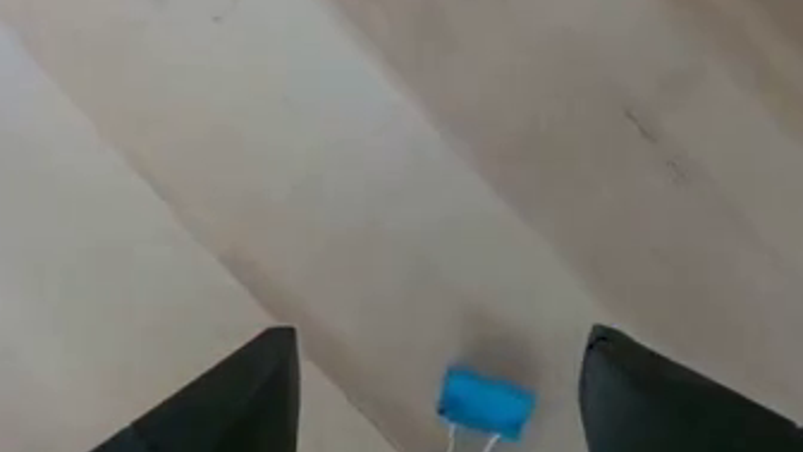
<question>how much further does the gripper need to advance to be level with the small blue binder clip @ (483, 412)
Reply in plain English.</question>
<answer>0.020 meters.</answer>
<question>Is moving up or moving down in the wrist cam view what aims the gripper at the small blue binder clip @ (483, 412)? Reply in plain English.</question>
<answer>That's a move down.</answer>
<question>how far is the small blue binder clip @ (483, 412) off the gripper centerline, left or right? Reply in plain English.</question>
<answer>0.010 meters to the right, approximately.</answer>
